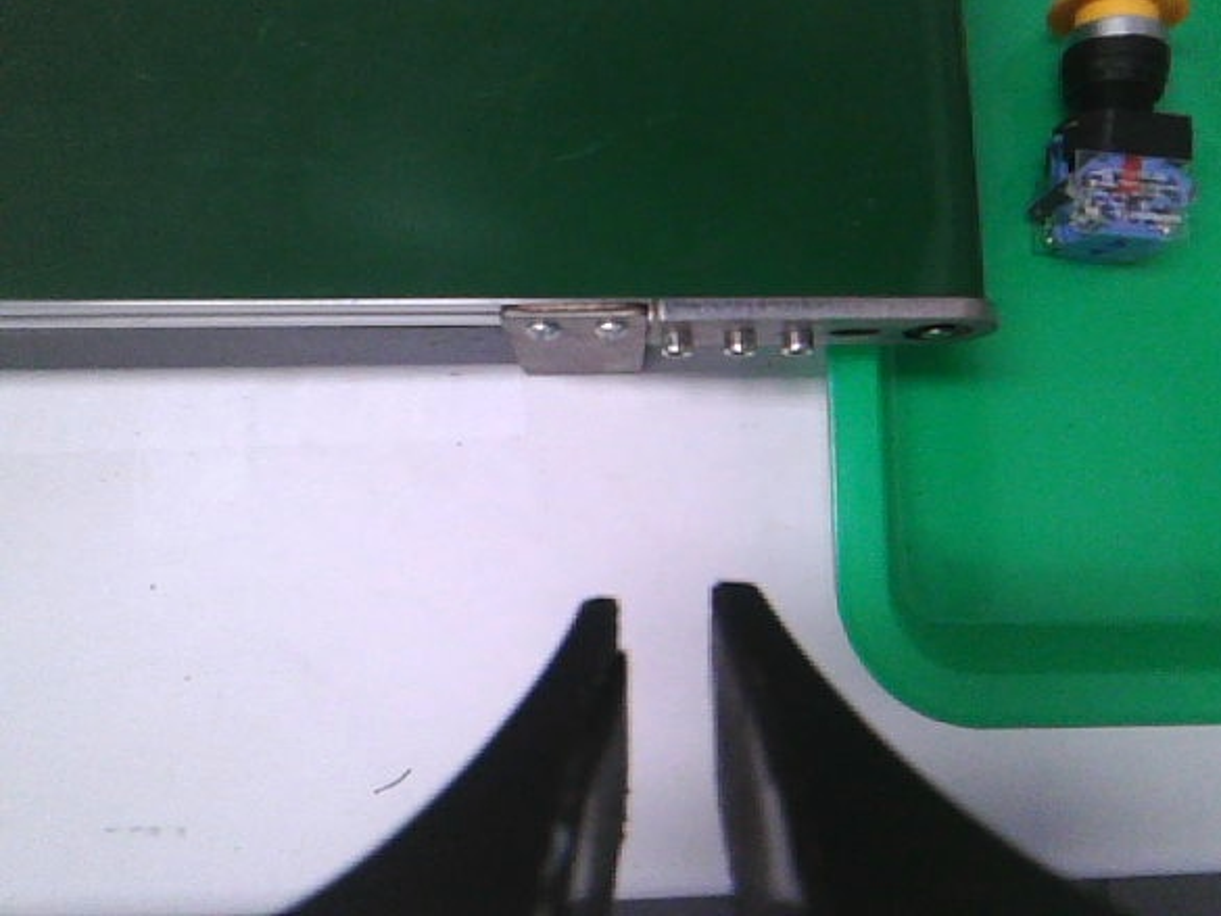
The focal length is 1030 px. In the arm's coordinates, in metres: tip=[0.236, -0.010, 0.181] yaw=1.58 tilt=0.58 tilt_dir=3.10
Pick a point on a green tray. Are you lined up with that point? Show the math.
Green tray: at (1088, 497)
Going straight down, the gripper lands at: (665, 640)
Error right in the image ≈ 0.122 m
Error up in the image ≈ 0.038 m
Image right, in the arm's axes = (cos(yaw), sin(yaw)) = (cos(1.58), sin(1.58)) = (-0.009, 1.000)
Image up, in the arm's axes = (-sin(yaw), cos(yaw)) = (-1.000, -0.009)
Move = error right · image right + error up · image up = 0.122 · (-0.009, 1.000) + 0.038 · (-1.000, -0.009) = (-0.039, 0.122) m
Target = tip + move = (0.236, -0.010) + (-0.039, 0.122) = (0.197, 0.112) m
Distance to move = √((-0.039)² + 0.122²) = 0.128 m
Lined up (within 0.02 m)? 0.128 ≥ 0.02, so no
